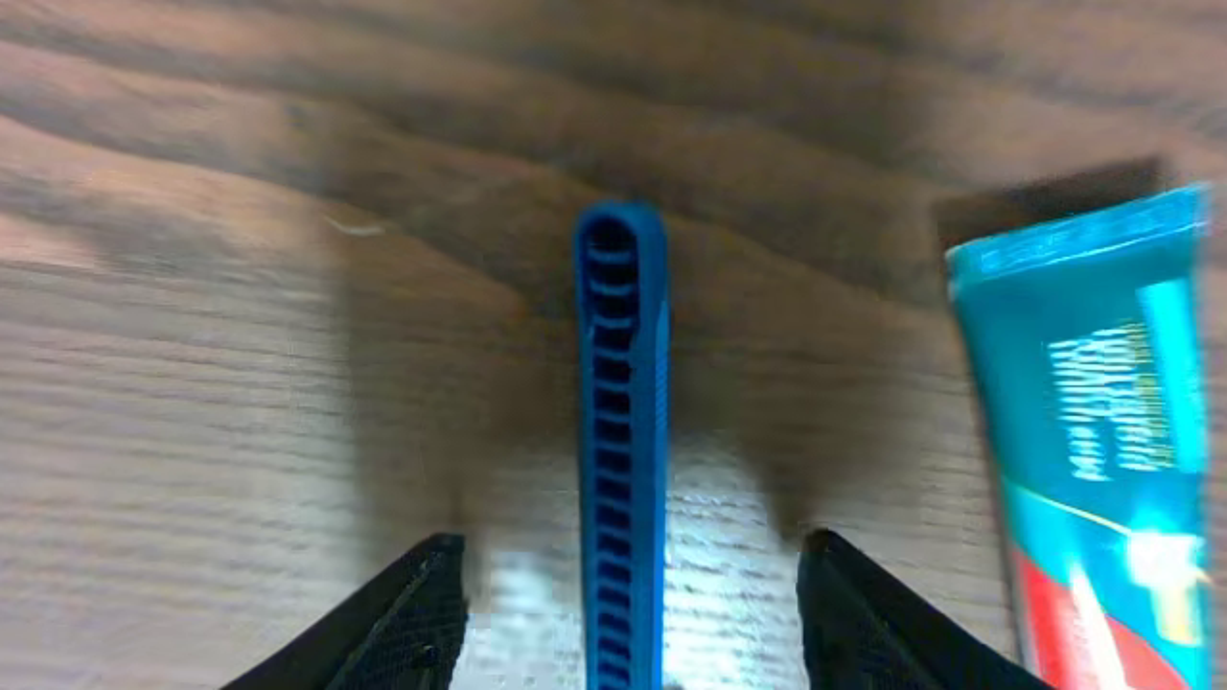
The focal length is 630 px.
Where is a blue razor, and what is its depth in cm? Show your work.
Location: (622, 422)
Endpoints: (582, 447), (666, 445)
Span in the image = sqrt((666 - 582)**2 + (447 - 445)**2) = 84 px
Real span ~ 1.3 cm
Distance = focal length * real span / span in the image = 630 * 1.3 / 84 = 9.8 cm
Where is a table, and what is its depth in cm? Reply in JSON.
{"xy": [192, 384], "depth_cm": 9.3}
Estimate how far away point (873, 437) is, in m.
0.099
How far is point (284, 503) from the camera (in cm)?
9.9
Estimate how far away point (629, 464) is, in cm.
9.3
